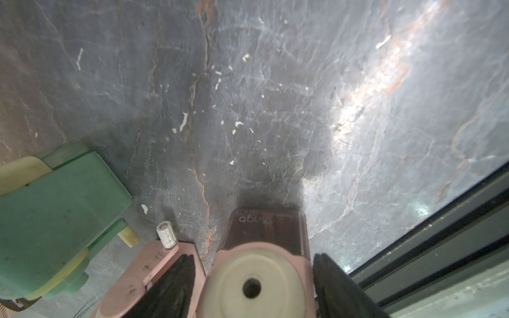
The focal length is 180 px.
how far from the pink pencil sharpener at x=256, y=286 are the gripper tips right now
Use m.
0.012 meters
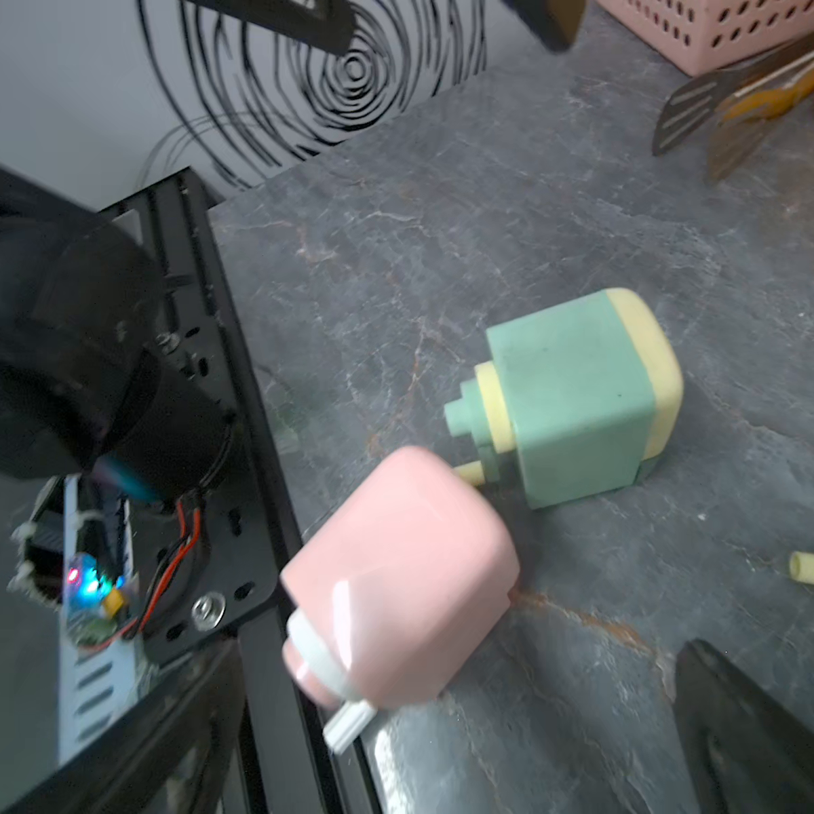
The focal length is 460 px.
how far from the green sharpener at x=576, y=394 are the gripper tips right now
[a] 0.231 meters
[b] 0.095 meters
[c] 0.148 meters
b
